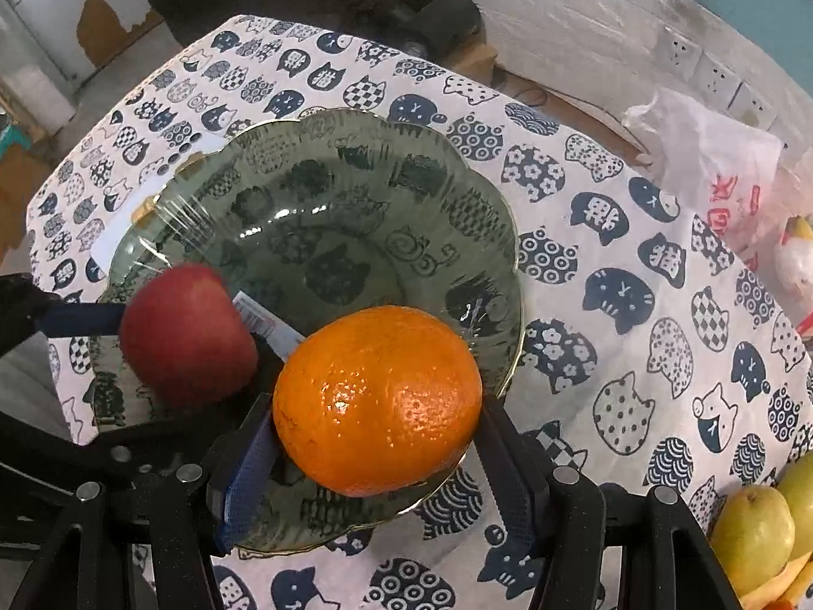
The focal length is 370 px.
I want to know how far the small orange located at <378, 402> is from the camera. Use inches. 3.4
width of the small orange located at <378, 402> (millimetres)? 58
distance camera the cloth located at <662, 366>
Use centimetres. 14.9
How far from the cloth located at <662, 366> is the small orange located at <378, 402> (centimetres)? 16.2
